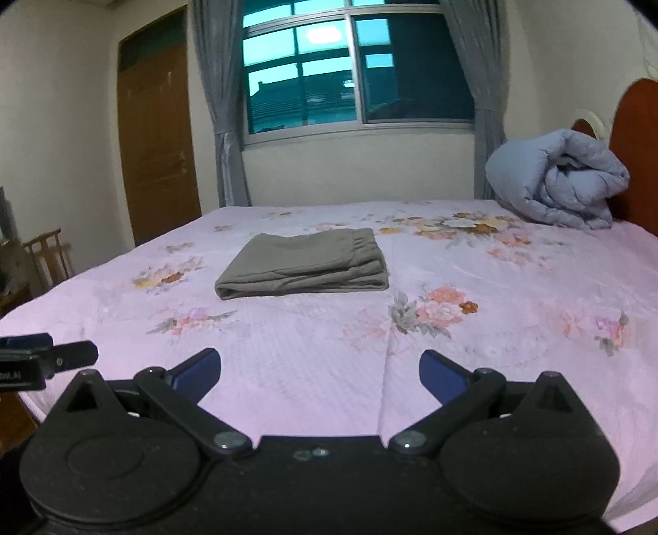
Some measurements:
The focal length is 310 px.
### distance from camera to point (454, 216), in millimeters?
About 987 millimeters.

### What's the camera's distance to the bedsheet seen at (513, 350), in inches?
Close to 11.8 inches.

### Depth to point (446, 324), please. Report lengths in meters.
Estimated at 0.373 meters.

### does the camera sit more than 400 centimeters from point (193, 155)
nope

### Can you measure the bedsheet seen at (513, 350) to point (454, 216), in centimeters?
They're about 79.0 centimeters apart.

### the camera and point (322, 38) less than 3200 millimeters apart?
yep

